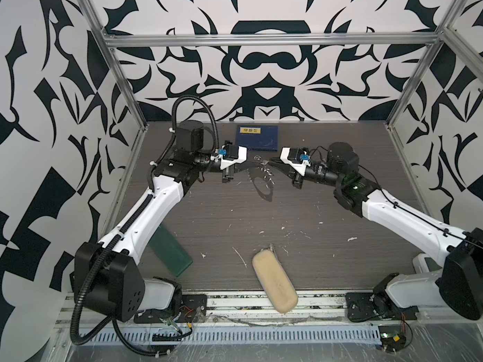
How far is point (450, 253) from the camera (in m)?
0.429
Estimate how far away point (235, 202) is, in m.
0.967
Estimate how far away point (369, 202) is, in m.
0.563
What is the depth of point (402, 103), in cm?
116.4
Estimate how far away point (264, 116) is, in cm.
125.5
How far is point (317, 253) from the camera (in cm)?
85.6
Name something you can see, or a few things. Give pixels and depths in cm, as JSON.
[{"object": "green translucent plastic case", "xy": [177, 261], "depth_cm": 83.4}, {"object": "beige glasses case", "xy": [279, 285], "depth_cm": 75.3}]
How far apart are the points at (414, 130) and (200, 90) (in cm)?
92.8
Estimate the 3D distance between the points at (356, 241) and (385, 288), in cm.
23.6
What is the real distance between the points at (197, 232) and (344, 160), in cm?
57.1
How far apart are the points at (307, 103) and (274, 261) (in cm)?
70.2
